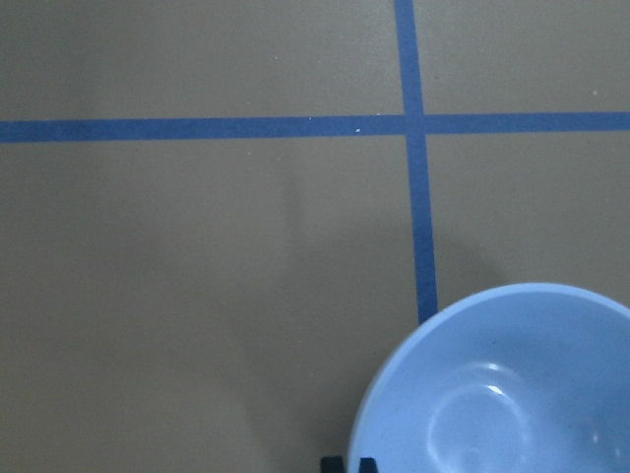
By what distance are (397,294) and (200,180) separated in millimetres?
108

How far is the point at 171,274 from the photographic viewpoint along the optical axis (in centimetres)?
21.0

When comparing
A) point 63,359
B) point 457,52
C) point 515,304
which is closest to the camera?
point 515,304

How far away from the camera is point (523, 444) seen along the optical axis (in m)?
0.207

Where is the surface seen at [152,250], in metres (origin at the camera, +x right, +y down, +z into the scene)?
(-0.075, 0.006, 0.210)

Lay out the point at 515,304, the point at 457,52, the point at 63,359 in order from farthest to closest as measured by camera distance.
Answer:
the point at 457,52 → the point at 63,359 → the point at 515,304

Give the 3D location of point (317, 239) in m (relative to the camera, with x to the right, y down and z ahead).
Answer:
(0.001, 0.001, 0.218)

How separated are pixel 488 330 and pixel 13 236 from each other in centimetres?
21.3

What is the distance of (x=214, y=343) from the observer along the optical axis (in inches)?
8.24

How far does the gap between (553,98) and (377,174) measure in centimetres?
10.3

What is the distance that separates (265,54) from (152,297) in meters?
0.127

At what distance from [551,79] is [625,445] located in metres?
0.176

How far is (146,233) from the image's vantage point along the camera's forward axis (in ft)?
0.690

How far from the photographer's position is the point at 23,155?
0.208 metres

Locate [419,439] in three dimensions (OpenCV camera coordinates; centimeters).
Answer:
(4.6, 8.8, 20.1)

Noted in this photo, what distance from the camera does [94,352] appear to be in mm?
204

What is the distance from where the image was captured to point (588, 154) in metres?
0.236

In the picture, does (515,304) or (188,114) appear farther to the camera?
(188,114)

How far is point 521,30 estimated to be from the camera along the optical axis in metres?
0.237

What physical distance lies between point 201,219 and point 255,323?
55mm

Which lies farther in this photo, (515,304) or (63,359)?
(63,359)

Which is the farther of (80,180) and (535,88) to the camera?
(535,88)

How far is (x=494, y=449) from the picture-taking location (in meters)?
0.207
